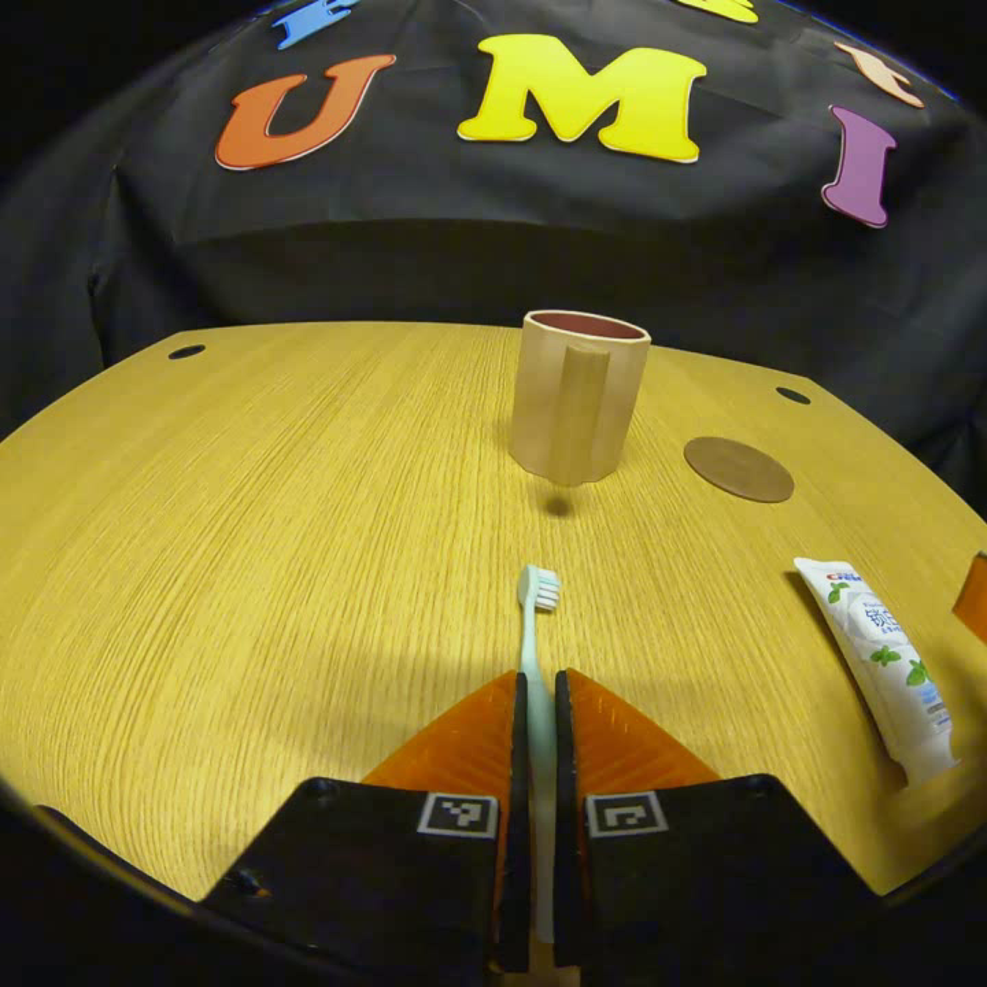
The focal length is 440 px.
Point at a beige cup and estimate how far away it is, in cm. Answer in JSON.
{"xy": [579, 398], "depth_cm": 18.5}
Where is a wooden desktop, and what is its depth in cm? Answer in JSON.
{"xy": [220, 549], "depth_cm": 17.2}
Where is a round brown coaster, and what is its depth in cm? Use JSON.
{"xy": [738, 469], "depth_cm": 30.3}
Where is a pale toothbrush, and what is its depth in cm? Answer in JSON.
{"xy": [542, 719], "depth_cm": 12.4}
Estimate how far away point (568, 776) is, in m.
0.083
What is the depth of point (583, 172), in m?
0.407
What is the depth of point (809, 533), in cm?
25.2
